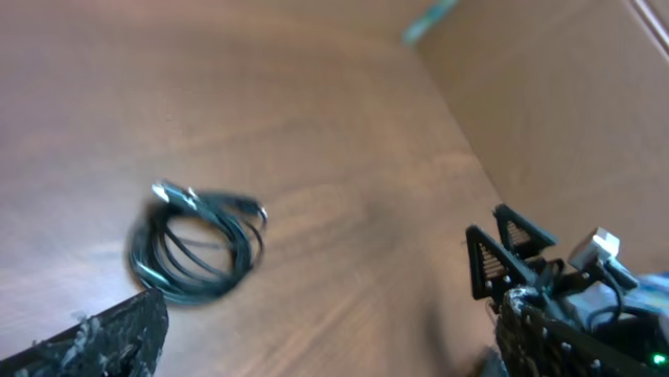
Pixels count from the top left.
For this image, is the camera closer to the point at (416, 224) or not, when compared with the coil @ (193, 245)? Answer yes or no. No
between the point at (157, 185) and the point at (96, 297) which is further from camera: The point at (157, 185)
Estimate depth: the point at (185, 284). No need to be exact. 343 millimeters
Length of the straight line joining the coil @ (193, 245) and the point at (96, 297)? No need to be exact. 98 millimeters
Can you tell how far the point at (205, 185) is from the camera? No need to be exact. 408 millimeters
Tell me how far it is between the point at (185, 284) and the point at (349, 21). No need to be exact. 714 millimeters
